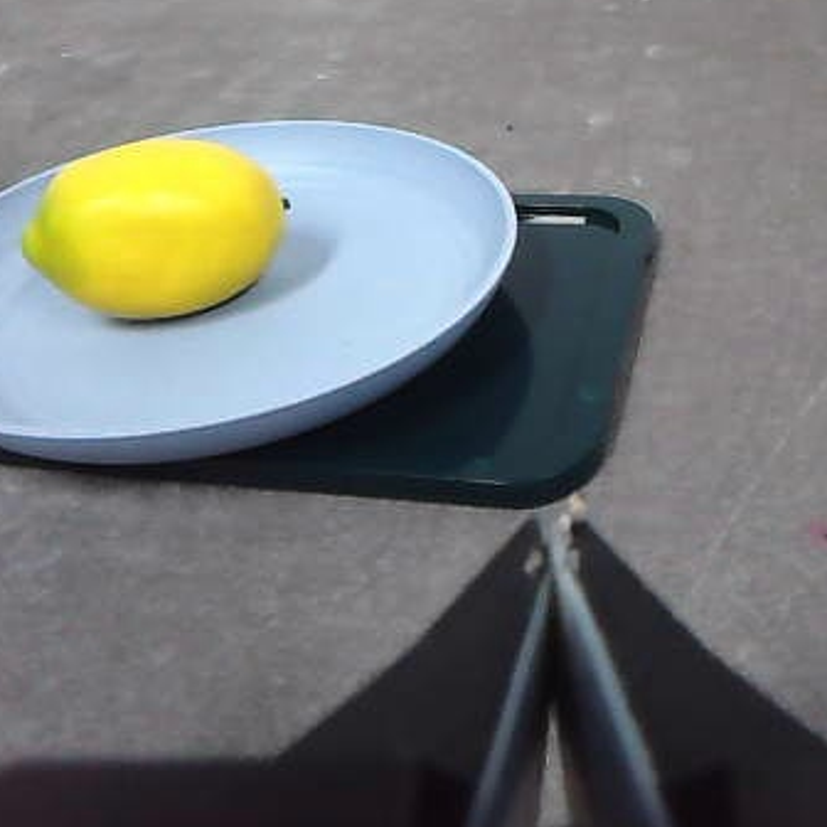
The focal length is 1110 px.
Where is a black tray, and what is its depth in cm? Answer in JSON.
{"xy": [510, 422], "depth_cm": 31.8}
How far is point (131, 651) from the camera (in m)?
0.267
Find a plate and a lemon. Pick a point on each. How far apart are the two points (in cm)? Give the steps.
Plate: at (395, 252), depth ≈ 38.7 cm
Lemon: at (148, 227), depth ≈ 33.4 cm
Gap across the image ≈ 6.6 cm
Depth gap = 38.7 - 33.4 = 5.3 cm
Distance = sqrt(gap across the image^2 + depth gap^2) = sqrt(6.6^2 + 5.3^2) = 8.5 cm
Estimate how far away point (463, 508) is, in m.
0.300
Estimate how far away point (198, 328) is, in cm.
35.9
